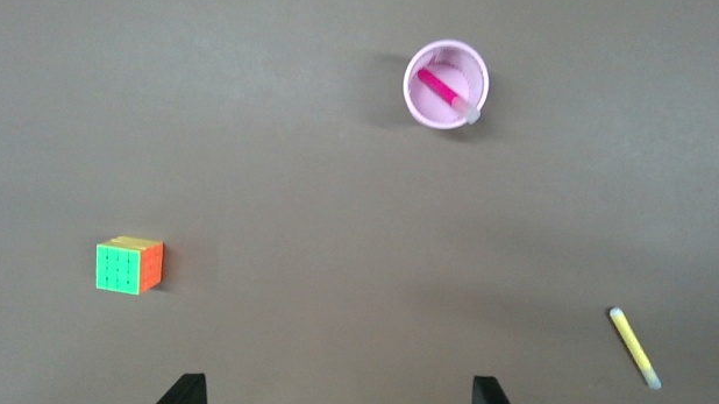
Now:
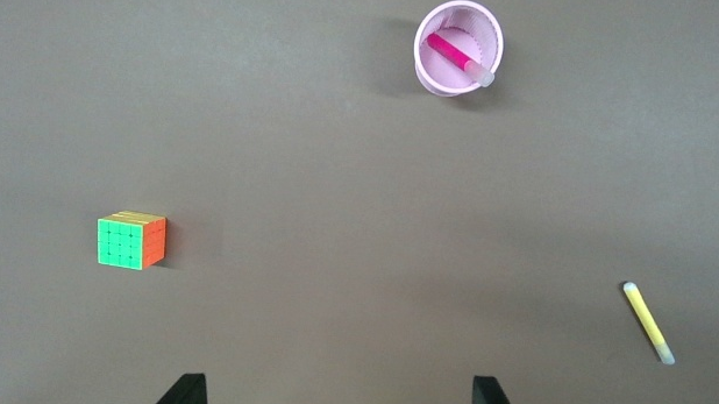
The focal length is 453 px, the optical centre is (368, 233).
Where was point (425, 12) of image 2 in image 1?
[414, 49]
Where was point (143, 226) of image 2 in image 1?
[141, 252]
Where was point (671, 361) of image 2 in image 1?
[658, 386]
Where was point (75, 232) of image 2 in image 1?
[73, 256]
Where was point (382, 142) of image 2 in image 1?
[374, 171]
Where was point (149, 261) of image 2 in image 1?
[146, 285]
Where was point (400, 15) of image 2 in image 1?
[392, 50]
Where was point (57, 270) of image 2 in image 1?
[56, 293]
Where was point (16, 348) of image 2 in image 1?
[14, 370]
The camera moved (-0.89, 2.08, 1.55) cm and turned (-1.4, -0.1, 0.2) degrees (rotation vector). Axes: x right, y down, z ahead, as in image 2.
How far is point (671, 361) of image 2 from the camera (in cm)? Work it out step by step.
In image 1: (658, 386)
Lens distortion: small
Corrected for the turn = (658, 386) rotated by (1.4, 0.1, -0.2) degrees = (657, 373)
Parallax in x = 657 - 671 = -14 px
Pixels from centre = 657 - 368 = 289 px
Depth = (focal length · move right - pixels from centre · move ahead) / parallax = (453 · (-0.89) - 289 · 1.55) / (-14) = (-403.17 - 447.95) / (-14) = -851.12 / (-14) = 60.8 cm
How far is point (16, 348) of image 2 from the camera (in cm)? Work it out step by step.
In image 1: (14, 370)
Lens distortion: small
Corrected for the turn = (14, 370) rotated by (1.4, 0.1, -0.2) degrees = (18, 359)
Parallax in y = 359 - 348 = 11 px
Pixels from centre = 359 - 233 = 126 px
Depth = (focal length · move down - pixels from centre · move ahead) / parallax = (453 · 2.08 - 126 · 1.55) / 11 = (942.24 - 195.3) / 11 = 746.94 / 11 = 67.9 cm
